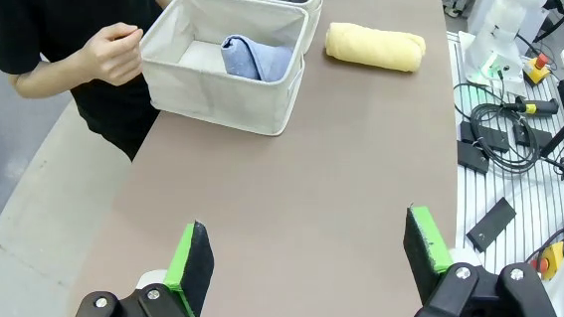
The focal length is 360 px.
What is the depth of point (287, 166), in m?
0.635
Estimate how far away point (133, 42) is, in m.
0.540
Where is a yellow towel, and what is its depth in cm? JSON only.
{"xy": [353, 43], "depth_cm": 74.0}
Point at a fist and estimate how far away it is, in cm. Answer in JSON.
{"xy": [109, 57], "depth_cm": 53.4}
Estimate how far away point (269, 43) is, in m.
0.774
